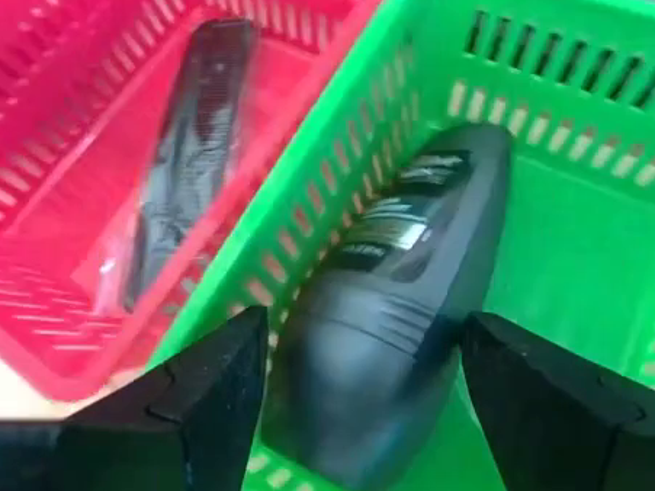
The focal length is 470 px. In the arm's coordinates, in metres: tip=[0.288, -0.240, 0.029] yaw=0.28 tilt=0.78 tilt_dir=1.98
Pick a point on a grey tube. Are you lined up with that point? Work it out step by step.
Grey tube: at (392, 308)
Where the gripper would land if lowered straight down: (365, 323)
Gap right in the picture ≈ 0.007 m
Gap up in the picture ≈ 0.001 m
Picture right, in the arm's axes = (cos(yaw), sin(yaw)) = (cos(0.28), sin(0.28)) = (0.961, 0.276)
Picture up, in the arm's axes = (-sin(yaw), cos(yaw)) = (-0.276, 0.961)
Move = gap right × picture right + gap up × picture up = 0.007 × (0.961, 0.276) + 0.001 × (-0.276, 0.961) = (0.006, 0.003) m
Target = tip + move = (0.288, -0.240) + (0.006, 0.003) = (0.294, -0.237) m
Length of the move = √(0.006² + 0.003²) = 0.007 m
Lined up (within 0.02 m)? 0.007 < 0.02, so yes
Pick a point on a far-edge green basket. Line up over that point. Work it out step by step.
Far-edge green basket: at (610, 185)
Where the gripper would land if lowered straight down: (365, 323)
Gap right in the picture ≈ 0.080 m
Gap up in the picture ≈ 0.051 m
Picture right, in the arm's axes = (cos(yaw), sin(yaw)) = (cos(0.28), sin(0.28)) = (0.961, 0.276)
Picture up, in the arm's axes = (-sin(yaw), cos(yaw)) = (-0.276, 0.961)
Move = gap right × picture right + gap up × picture up = 0.080 × (0.961, 0.276) + 0.051 × (-0.276, 0.961) = (0.063, 0.071) m
Target = tip + move = (0.288, -0.240) + (0.063, 0.071) = (0.351, -0.169) m
Length of the move = √(0.063² + 0.071²) = 0.095 m
Lined up before the move (within 0.02 m)? 0.095 ≥ 0.02, so no
